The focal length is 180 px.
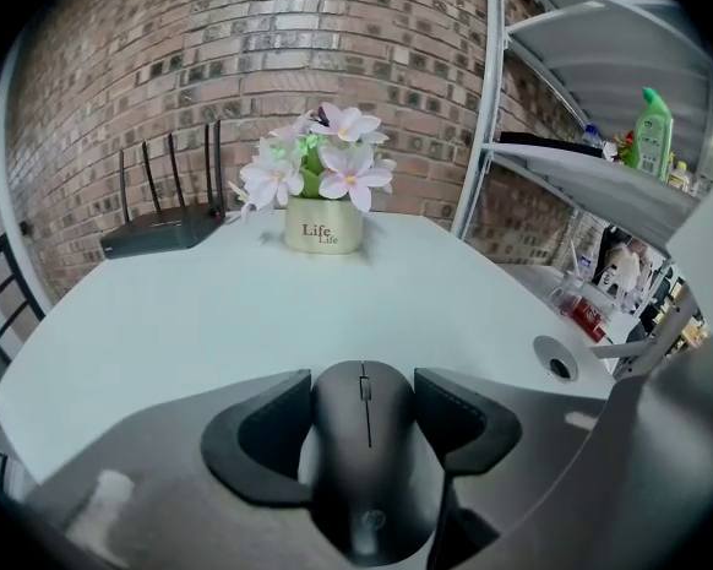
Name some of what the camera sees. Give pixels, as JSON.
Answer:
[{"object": "black mouse", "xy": [364, 462]}]

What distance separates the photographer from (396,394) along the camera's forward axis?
86 millimetres

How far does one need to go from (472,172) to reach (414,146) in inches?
7.34

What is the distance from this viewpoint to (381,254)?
0.931ft

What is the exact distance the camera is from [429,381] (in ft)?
0.247

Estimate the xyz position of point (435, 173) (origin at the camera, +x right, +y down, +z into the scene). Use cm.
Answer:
(23.6, -33.4, 47.7)

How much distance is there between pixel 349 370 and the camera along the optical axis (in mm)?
97

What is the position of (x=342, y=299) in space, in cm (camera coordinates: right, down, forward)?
(-1.4, 1.5, 18.8)

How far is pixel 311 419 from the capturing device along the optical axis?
3.37 inches

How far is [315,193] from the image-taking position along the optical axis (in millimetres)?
221

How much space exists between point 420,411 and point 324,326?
0.101 m

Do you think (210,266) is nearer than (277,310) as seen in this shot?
No

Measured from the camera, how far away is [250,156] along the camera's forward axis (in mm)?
374

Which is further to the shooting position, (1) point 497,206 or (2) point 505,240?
(2) point 505,240

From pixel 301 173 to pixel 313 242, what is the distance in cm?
9.5

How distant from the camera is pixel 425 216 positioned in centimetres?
55.6

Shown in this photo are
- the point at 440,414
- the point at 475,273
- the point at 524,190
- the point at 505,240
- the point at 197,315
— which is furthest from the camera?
the point at 505,240

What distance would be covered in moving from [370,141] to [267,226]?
259 mm
